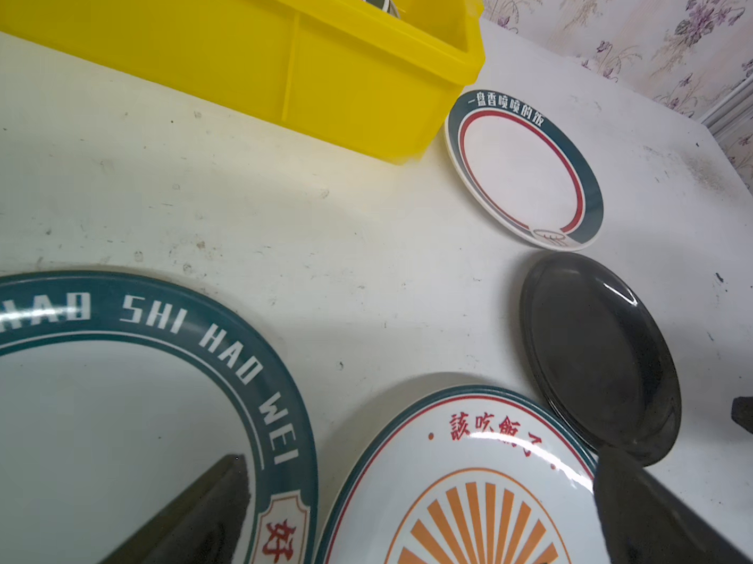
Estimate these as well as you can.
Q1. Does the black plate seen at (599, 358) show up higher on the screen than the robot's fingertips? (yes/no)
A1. yes

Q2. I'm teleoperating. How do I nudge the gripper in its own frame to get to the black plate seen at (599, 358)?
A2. right: 13.9 cm, down: 9.5 cm, forward: 15.7 cm

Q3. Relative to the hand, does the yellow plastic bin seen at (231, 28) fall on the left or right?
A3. left

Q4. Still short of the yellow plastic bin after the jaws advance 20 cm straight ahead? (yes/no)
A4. no

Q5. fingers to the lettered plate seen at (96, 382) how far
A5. 14.3 cm

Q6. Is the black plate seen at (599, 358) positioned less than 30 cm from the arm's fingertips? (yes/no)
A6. yes

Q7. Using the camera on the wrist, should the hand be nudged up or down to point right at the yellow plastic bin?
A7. up

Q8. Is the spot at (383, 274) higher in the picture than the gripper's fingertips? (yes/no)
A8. yes

